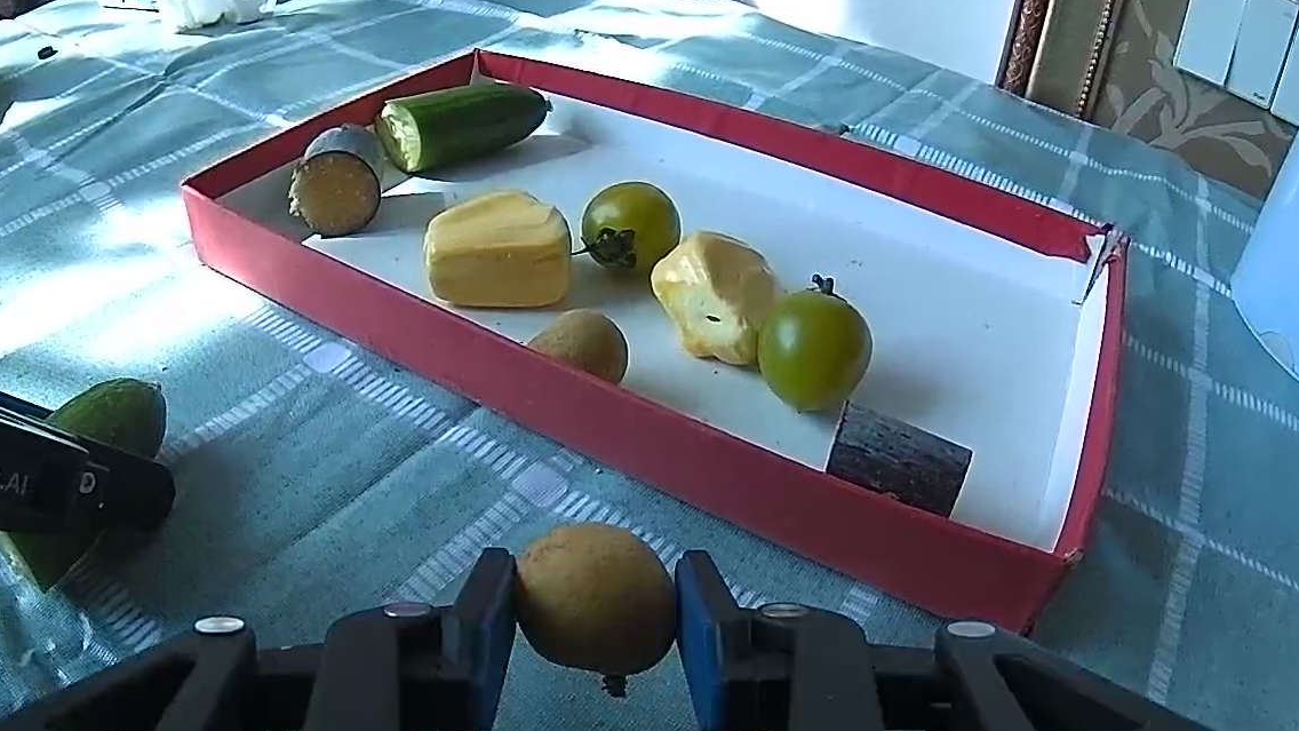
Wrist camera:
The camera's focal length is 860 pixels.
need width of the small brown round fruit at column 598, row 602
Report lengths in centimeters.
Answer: 2.8 centimeters.
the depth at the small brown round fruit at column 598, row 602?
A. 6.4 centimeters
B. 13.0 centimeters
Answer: B.
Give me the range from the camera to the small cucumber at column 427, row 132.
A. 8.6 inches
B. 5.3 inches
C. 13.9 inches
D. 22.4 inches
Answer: C.
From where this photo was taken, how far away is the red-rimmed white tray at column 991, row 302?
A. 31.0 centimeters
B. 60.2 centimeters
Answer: A.
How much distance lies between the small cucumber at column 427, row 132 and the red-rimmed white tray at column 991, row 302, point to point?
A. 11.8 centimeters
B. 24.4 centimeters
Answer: B.
